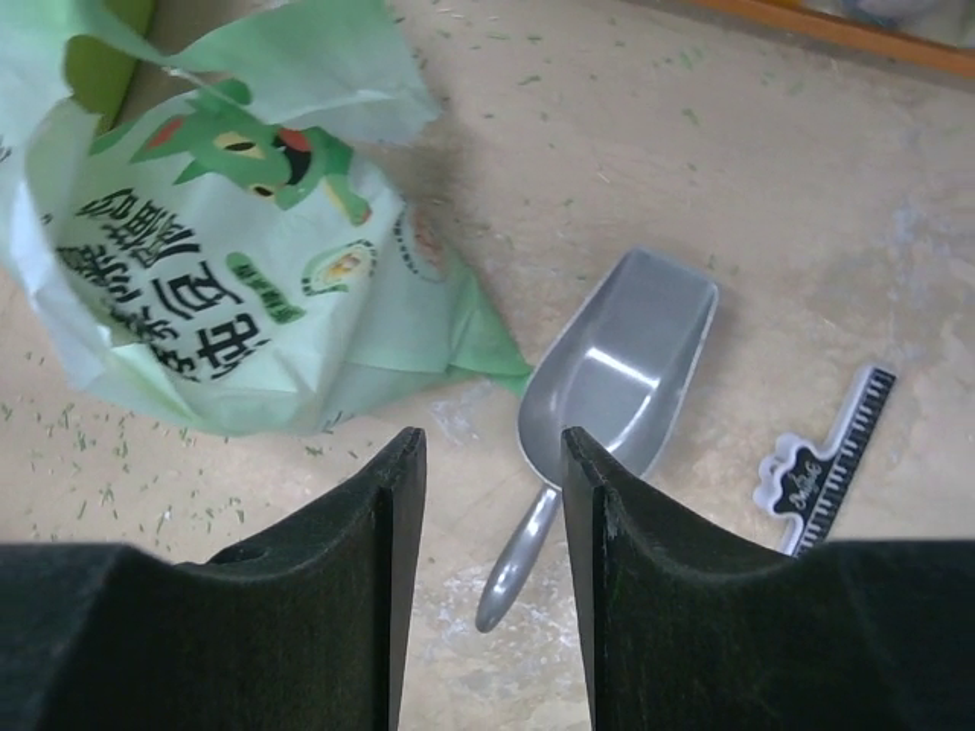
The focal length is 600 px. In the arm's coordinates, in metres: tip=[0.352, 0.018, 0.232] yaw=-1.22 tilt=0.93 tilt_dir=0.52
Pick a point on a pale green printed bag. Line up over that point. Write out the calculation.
Pale green printed bag: at (229, 274)
Spot straight below the gripper: (577, 404)
Error right in the image ≈ -0.132 m
Error up in the image ≈ 0.060 m
Image right, in the arm's axes = (cos(yaw), sin(yaw)) = (cos(-1.22), sin(-1.22)) = (0.344, -0.939)
Image up, in the arm's axes = (-sin(yaw), cos(yaw)) = (0.939, 0.344)
Move = error right × image right + error up × image up = -0.132 × (0.344, -0.939) + 0.060 × (0.939, 0.344) = (0.011, 0.145) m
New position = tip + move = (0.352, 0.018) + (0.011, 0.145) = (0.363, 0.163) m
Length of the move = √(0.011² + 0.145²) = 0.145 m
Already lined up (within 0.02 m)? 0.145 ≥ 0.02, so no
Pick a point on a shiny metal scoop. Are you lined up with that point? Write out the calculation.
Shiny metal scoop: at (614, 376)
Spot straight below the gripper: (577, 404)
Error right in the image ≈ 0.022 m
Error up in the image ≈ 0.016 m
Image right, in the arm's axes = (cos(yaw), sin(yaw)) = (cos(-1.22), sin(-1.22)) = (0.344, -0.939)
Image up, in the arm's axes = (-sin(yaw), cos(yaw)) = (0.939, 0.344)
Move = error right × image right + error up × image up = 0.022 × (0.344, -0.939) + 0.016 × (0.939, 0.344) = (0.023, -0.015) m
New position = tip + move = (0.352, 0.018) + (0.023, -0.015) = (0.375, 0.003) m
Length of the move = √(0.023² + (-0.015)²) = 0.027 m
Lined up (within 0.02 m)? 0.027 ≥ 0.02, so no
